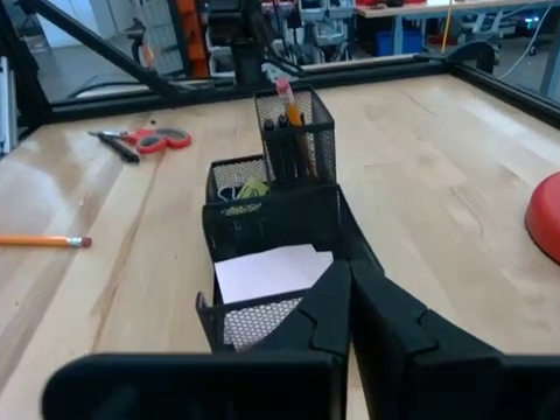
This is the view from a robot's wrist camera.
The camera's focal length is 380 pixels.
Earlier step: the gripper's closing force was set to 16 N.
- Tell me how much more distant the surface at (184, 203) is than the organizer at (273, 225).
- 9.9 centimeters more distance.
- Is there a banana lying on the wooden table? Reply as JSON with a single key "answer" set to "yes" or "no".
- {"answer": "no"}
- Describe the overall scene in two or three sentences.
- A black mesh desk organizer holding white paper and writing tools sits on a light wooden tabletop. Red-handled scissors and an orange pencil lie to the left, and part of a rounded red object is visible at the right edge. Dark gripper parts fill the bottom of the view, and a cluttered workspace appears in the background.
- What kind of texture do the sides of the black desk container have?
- The sides have a fine mesh texture full of tiny holes.
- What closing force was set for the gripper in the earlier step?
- The gripper's closing force was set to 16 N.
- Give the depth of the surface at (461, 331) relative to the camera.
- It's about 6.2 centimeters away.
